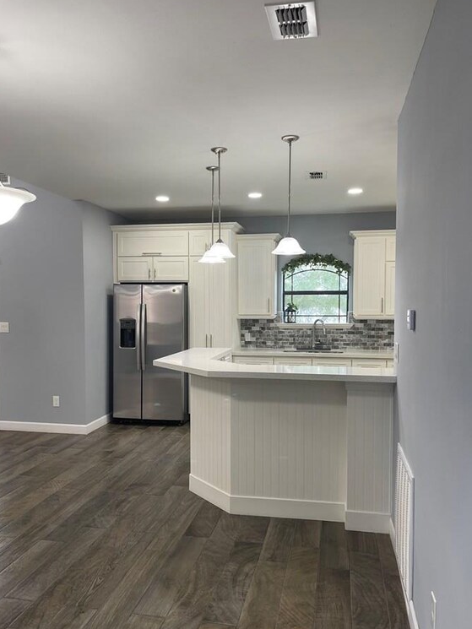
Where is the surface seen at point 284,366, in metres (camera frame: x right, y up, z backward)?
(0.34, -0.37, -3.65)

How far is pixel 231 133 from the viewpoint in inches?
137

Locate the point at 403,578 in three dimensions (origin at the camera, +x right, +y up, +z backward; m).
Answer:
(0.83, -1.32, -2.59)

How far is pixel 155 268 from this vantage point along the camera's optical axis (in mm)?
6295

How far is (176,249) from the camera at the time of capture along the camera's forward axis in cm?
626

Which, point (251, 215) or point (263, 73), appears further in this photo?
point (251, 215)

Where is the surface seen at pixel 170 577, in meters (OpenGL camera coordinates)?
(-0.35, -1.40, -2.74)

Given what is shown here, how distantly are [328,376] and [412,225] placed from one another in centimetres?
113

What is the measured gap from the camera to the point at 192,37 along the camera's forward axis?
2247 millimetres

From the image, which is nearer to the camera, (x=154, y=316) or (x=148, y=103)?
(x=148, y=103)

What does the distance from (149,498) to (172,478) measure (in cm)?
47

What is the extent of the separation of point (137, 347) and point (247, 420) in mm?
2796

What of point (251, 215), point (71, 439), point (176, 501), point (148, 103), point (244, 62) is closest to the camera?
point (244, 62)

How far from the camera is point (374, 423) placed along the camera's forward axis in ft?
10.8

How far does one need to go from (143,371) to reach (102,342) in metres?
0.58

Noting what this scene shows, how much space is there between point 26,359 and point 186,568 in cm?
365

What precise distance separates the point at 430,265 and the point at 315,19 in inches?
42.6

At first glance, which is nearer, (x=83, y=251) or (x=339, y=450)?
(x=339, y=450)

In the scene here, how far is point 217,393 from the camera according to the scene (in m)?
3.66

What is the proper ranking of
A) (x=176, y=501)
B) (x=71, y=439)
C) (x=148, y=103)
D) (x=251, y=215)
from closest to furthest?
(x=148, y=103) < (x=176, y=501) < (x=71, y=439) < (x=251, y=215)

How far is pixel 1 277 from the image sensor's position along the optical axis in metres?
5.78

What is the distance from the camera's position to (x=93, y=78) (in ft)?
8.62

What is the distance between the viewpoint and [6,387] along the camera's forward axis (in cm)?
579
